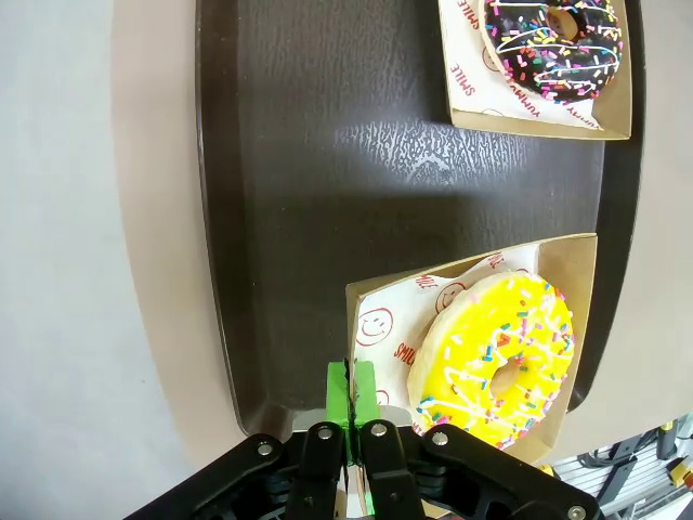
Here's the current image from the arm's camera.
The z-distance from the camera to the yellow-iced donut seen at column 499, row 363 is 16 cm.
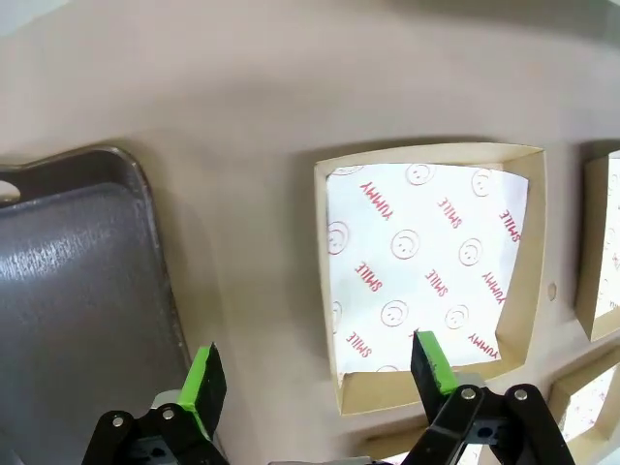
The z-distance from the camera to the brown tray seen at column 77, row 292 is 19 cm.
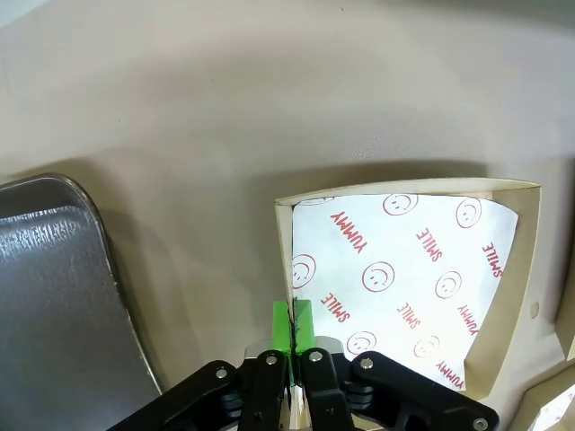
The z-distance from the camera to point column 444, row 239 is 16 cm.
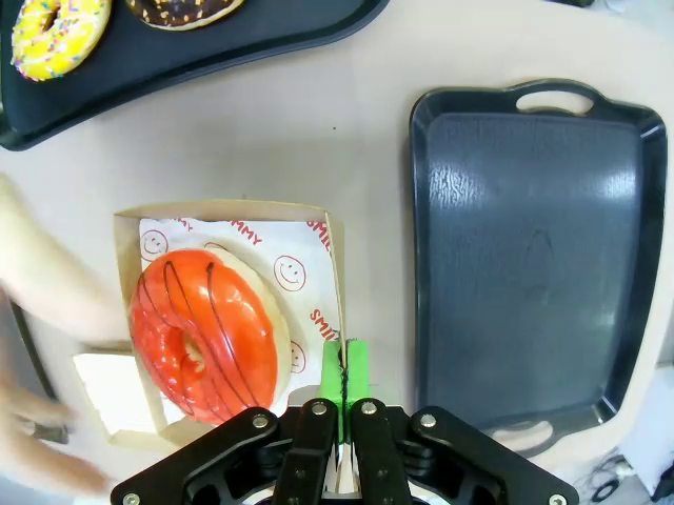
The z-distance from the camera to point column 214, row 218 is 16 cm.
